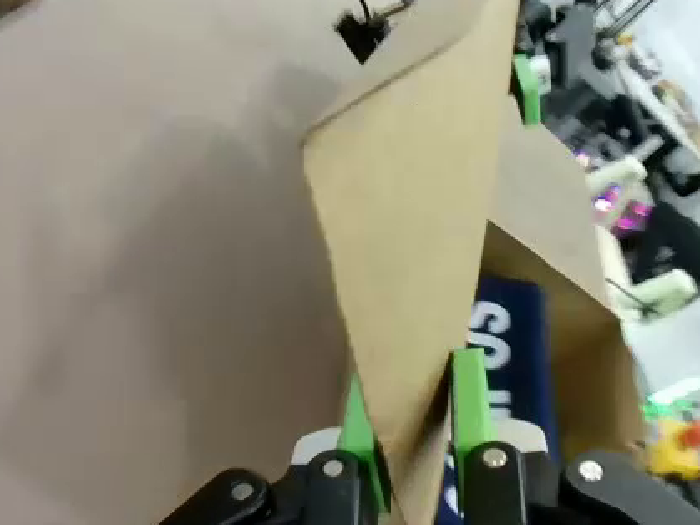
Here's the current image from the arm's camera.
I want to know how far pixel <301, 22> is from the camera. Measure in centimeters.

about 54.6 centimeters

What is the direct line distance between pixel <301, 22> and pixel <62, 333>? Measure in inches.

about 15.7 inches

